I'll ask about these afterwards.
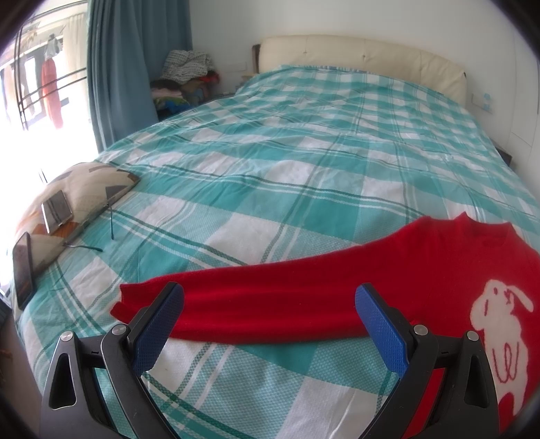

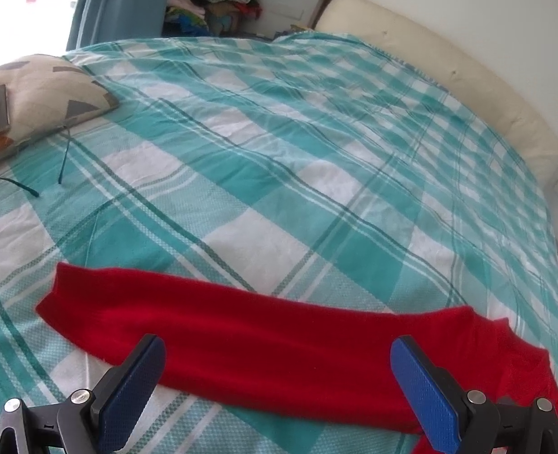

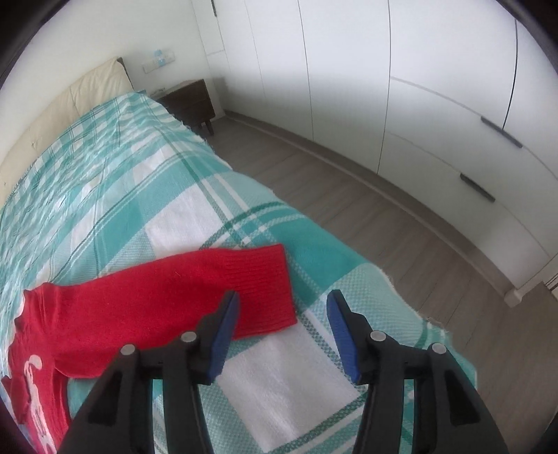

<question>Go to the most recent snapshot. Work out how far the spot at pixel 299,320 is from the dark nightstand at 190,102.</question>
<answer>149.3 cm</answer>
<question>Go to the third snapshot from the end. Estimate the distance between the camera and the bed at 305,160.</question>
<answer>41.6 cm</answer>
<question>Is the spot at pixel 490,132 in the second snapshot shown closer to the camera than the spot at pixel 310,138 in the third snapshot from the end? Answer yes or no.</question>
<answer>No</answer>
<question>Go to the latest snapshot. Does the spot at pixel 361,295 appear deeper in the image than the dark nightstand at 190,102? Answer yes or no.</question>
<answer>No</answer>
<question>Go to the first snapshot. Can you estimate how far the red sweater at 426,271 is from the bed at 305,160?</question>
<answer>30.3 cm</answer>
